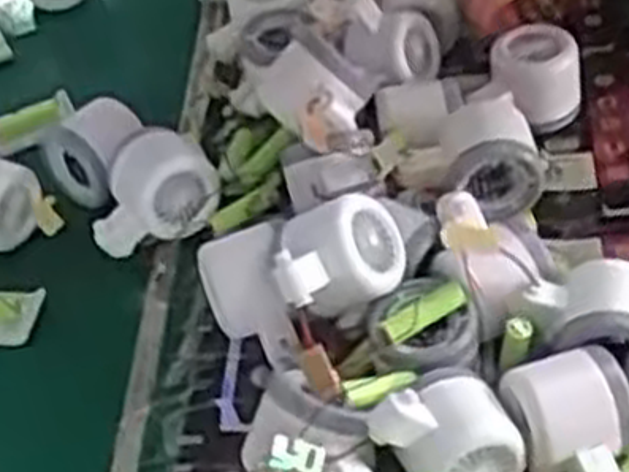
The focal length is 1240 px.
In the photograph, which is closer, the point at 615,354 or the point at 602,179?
the point at 615,354

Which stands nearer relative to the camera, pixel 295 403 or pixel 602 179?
pixel 295 403

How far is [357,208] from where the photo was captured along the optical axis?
0.660 meters

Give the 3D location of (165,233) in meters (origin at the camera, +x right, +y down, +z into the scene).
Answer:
(-0.093, -0.001, 0.778)

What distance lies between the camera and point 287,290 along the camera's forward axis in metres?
0.635

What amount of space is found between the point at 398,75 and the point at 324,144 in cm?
13.3

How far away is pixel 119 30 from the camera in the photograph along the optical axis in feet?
4.300

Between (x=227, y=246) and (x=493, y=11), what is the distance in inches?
10.41

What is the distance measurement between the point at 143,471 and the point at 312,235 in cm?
15.5

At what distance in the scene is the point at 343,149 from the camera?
2.403 feet

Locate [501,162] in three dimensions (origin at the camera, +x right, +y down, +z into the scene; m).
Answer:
(0.109, -0.043, 0.724)

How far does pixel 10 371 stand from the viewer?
0.743m

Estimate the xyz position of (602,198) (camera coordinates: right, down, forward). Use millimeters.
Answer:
(181, -23, 773)

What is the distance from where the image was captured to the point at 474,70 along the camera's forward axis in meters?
0.869

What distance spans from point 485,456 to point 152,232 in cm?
28.3

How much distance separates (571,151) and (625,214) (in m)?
0.072

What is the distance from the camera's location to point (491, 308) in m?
0.665

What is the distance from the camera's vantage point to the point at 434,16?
0.871m

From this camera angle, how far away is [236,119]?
834 millimetres

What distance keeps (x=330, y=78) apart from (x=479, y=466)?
0.866 feet
